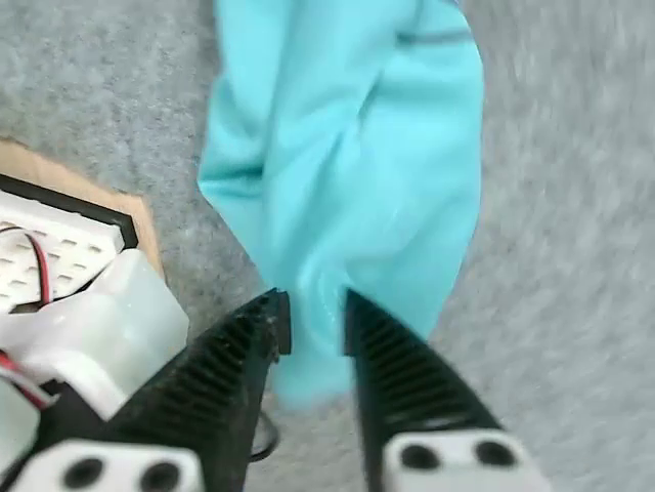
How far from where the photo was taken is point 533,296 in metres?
0.251

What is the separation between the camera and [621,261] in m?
0.252

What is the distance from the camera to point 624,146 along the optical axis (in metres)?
0.227

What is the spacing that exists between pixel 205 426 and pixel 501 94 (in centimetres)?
18.6

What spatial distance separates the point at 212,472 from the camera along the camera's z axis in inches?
3.02

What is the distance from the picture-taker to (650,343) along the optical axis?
279 millimetres

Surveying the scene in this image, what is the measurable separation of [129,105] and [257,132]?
5.3cm

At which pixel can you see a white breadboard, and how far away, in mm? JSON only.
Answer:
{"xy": [52, 256], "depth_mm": 182}

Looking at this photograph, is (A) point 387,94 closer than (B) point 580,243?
Yes

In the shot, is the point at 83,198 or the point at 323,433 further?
the point at 323,433

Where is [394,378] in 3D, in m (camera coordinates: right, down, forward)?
(0.015, 0.029, 0.097)

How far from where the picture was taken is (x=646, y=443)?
31.3 cm

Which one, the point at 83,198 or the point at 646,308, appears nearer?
the point at 83,198

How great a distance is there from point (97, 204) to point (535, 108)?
196 millimetres

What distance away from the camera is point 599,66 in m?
0.209

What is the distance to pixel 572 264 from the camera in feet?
0.813

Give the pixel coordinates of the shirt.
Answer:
[348, 153]

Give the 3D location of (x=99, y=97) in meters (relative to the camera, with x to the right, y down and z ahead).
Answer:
(-0.085, -0.054, 0.180)

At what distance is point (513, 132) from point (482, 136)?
0.015 m
